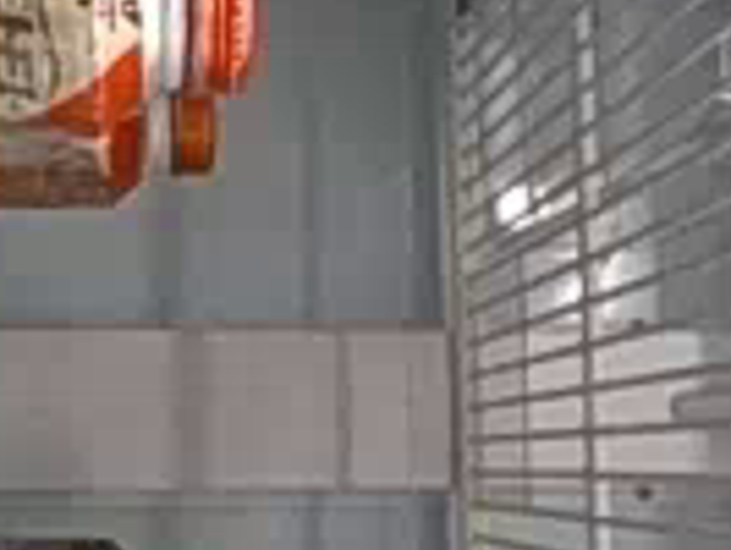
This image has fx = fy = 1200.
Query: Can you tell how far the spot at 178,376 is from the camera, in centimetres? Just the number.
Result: 63.9
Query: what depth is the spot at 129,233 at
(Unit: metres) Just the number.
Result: 0.670
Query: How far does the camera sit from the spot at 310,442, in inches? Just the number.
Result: 25.5
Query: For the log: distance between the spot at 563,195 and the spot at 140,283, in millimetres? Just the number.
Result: 252
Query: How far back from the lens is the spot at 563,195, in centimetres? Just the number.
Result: 53.7
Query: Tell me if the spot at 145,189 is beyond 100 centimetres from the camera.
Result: Nope.
